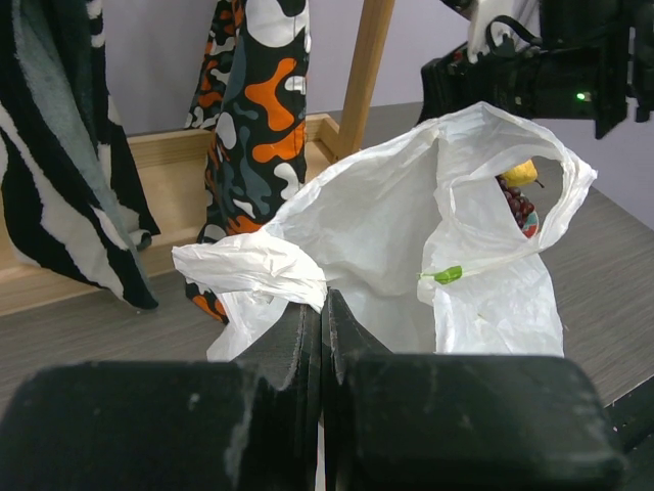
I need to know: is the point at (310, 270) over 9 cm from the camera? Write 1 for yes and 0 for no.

1

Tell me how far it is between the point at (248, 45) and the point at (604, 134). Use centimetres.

28.6

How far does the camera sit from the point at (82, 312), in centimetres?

44.2

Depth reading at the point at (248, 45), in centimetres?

26.4

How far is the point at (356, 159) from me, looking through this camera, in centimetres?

29.1

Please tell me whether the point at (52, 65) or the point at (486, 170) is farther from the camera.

point at (486, 170)

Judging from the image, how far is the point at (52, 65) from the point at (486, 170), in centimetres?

31.6

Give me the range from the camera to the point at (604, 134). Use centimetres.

32.2

